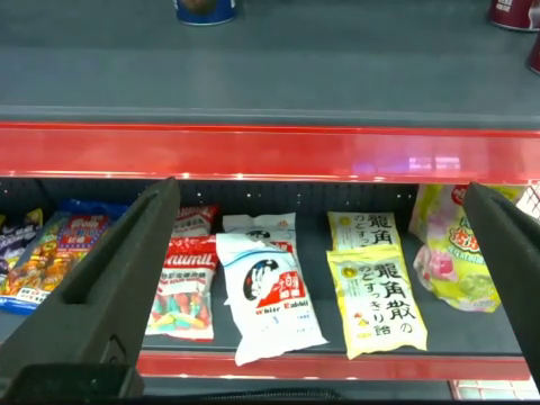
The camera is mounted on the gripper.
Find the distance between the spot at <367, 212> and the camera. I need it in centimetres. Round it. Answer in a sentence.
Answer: I'd estimate 70 cm.
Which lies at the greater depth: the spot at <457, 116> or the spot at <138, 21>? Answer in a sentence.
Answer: The spot at <138, 21> sits farther back.
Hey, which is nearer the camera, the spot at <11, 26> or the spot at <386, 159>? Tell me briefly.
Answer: The spot at <386, 159>, it seems.
